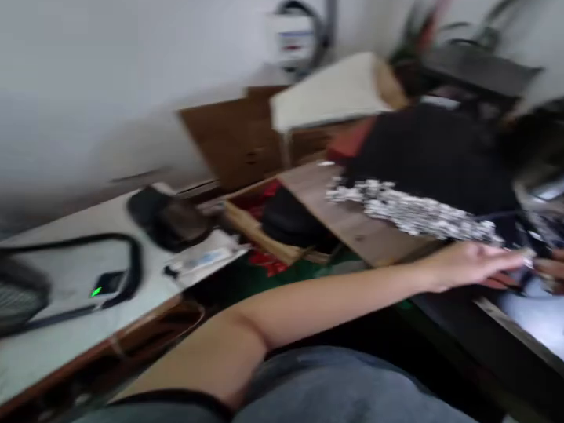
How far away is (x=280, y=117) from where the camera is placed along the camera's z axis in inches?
28.67

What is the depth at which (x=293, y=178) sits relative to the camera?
433 millimetres

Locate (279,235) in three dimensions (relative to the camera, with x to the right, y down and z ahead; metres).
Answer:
(0.000, 0.092, 0.711)

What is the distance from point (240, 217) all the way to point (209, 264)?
0.669ft

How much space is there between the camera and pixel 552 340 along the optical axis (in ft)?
0.757

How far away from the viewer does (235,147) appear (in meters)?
1.070

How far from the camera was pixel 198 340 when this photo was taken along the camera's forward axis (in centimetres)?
25.2

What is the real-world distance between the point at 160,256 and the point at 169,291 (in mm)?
129

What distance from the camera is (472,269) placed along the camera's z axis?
0.708 ft

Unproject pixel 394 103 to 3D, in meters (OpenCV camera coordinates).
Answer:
(0.330, -0.428, 0.681)

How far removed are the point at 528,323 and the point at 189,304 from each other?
87.2 centimetres

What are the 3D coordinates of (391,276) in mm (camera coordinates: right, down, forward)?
(114, 92, 236)

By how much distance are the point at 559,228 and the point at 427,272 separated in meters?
0.344

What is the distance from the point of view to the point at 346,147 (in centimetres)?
41.6

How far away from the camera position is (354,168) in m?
0.381

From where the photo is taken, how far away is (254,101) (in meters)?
0.944
